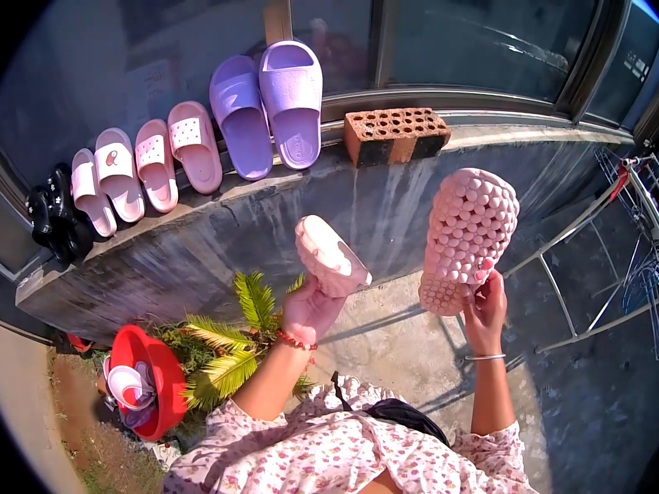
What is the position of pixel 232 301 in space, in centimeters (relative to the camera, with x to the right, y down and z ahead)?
(-43.2, 24.0, 105.3)

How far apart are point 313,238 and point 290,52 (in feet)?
1.117

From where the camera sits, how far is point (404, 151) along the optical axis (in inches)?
20.40

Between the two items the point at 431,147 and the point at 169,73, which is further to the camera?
the point at 169,73

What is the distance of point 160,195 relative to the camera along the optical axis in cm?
49.1

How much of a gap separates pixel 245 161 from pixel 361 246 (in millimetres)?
572

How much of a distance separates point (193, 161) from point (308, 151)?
25.9 cm

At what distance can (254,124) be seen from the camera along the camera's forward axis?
1.505 ft

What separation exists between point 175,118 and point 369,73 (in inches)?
17.41

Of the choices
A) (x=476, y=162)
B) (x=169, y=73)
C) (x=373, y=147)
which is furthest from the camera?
(x=169, y=73)

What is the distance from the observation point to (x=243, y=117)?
1.457 ft

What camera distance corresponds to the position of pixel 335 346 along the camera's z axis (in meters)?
1.387

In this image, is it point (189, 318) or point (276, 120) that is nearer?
point (276, 120)

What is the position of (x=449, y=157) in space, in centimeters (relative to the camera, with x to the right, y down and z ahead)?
(33.0, -25.1, 61.9)

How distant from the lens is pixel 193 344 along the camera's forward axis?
3.367ft

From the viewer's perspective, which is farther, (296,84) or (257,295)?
(257,295)

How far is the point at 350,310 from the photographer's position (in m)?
1.477

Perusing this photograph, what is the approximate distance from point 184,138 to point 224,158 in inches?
4.92

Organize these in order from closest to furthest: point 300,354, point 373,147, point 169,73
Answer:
1. point 300,354
2. point 373,147
3. point 169,73

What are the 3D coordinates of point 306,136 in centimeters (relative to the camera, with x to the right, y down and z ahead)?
(-5.0, -22.7, 48.8)

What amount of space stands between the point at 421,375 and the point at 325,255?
1.362m

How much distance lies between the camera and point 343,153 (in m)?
0.561

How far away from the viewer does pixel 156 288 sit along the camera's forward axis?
751 millimetres
